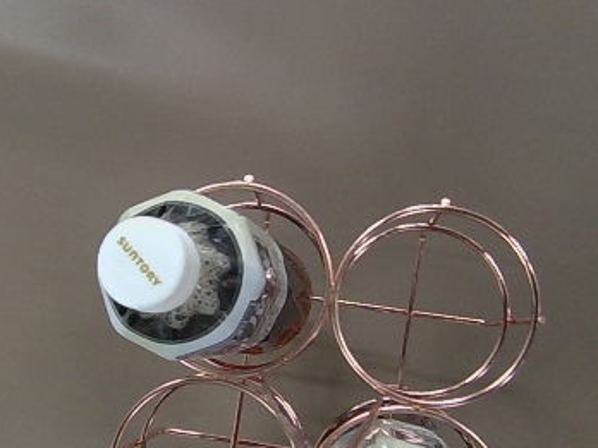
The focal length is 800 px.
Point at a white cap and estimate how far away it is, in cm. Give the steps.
Location: (148, 261)
Endpoints: (98, 264), (198, 264)
Size in the image = 198 - 98 = 100 px
True size ≈ 3.6 cm
Depth = focal length · true size / size in the image = 800 · 3.6 / 100 = 28.8 cm
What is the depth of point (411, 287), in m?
0.50
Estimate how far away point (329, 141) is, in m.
0.51
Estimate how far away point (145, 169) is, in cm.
51.6
